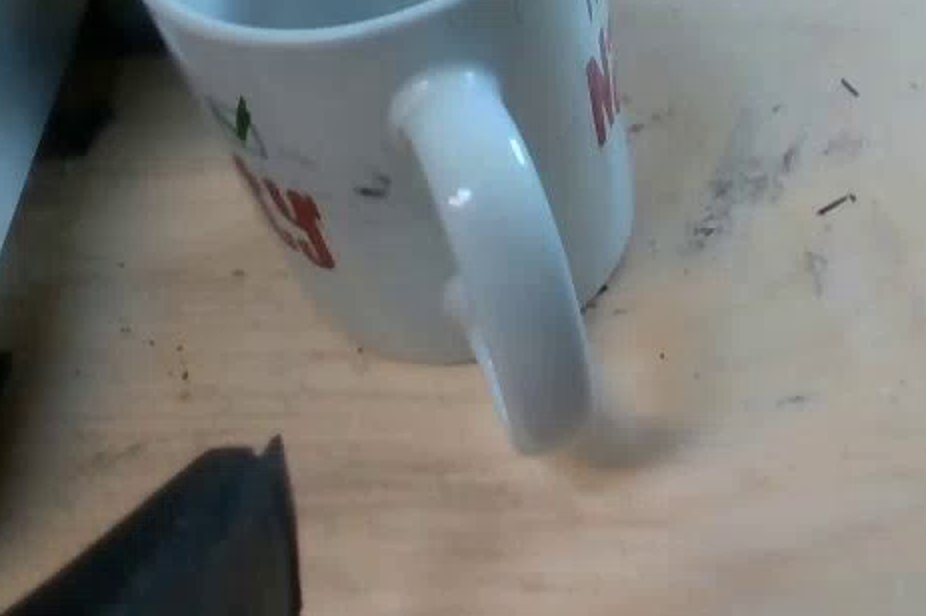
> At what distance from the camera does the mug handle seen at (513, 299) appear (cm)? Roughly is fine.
Approximately 19 cm.
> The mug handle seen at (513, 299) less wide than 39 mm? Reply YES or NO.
YES.
